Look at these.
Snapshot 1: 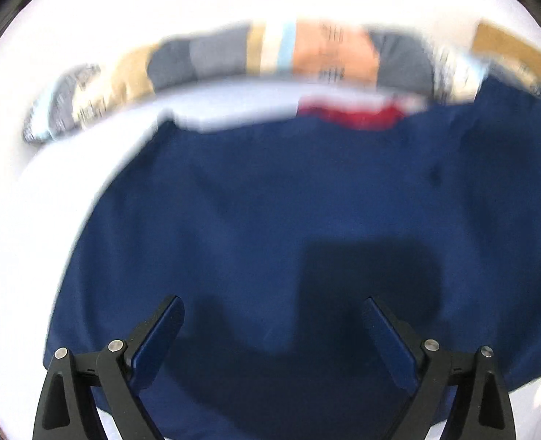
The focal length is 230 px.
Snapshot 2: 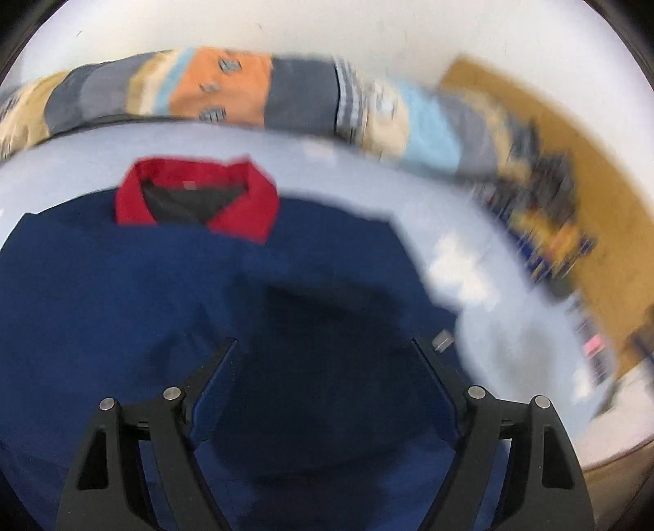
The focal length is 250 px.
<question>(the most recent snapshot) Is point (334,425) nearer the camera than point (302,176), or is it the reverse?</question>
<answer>point (334,425)</answer>
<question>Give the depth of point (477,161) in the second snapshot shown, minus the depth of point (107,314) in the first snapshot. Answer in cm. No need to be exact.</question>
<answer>34</answer>
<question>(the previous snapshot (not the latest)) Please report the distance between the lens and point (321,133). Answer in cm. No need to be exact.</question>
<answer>21</answer>
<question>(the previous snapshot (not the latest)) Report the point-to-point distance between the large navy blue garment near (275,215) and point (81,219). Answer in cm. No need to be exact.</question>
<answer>24</answer>
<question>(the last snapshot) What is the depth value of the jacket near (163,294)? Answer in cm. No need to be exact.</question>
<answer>14</answer>
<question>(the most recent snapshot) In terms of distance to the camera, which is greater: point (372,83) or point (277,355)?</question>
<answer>point (372,83)</answer>
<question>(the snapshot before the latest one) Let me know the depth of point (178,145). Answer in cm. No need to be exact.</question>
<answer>22</answer>
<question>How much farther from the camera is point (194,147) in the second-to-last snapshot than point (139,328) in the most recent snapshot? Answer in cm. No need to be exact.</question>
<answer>9</answer>
